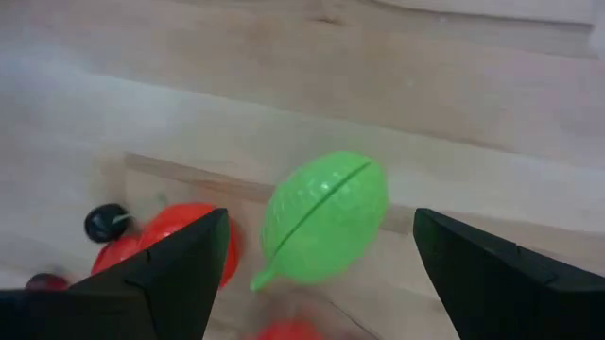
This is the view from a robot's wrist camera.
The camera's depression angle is 69 deg.
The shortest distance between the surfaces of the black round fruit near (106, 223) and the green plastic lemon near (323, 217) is 3.8 inches.
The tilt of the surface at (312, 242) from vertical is 78 deg.
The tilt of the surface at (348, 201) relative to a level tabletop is 31 deg.
